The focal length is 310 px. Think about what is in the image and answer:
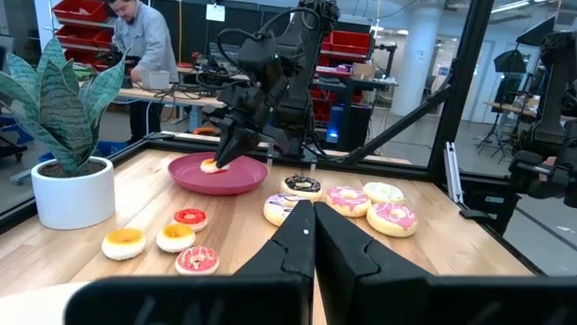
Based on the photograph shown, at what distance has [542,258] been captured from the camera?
2.136m

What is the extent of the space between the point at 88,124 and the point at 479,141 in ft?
15.988

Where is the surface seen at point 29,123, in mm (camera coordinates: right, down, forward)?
(-305, -46, 356)

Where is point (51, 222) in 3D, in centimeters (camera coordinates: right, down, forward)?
(-31.7, 8.1, 40.3)

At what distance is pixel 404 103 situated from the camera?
14.968 ft

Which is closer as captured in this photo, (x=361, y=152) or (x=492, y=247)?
(x=492, y=247)

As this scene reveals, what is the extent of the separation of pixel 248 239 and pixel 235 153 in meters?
0.167

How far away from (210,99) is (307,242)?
6.646ft

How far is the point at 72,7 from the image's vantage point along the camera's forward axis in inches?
141.22

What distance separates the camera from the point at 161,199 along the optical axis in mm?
518

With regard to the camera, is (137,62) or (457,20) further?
(457,20)

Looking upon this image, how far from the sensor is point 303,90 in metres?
0.700

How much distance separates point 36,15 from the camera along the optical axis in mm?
3928

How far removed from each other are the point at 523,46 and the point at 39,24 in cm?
635.8

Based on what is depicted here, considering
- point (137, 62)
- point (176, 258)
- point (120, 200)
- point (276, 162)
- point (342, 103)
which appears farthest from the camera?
point (342, 103)

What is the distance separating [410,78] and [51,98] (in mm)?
4778

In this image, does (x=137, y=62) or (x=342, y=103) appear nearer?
(x=137, y=62)

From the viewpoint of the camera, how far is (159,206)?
49.6 centimetres

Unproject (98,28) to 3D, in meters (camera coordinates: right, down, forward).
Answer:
(-2.251, -1.588, 3.591)

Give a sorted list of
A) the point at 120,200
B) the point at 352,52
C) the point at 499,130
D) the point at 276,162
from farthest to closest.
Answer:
the point at 499,130
the point at 352,52
the point at 276,162
the point at 120,200

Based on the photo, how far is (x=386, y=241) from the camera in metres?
0.476

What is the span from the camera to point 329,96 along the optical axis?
299.1cm

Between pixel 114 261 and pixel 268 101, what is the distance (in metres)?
0.339
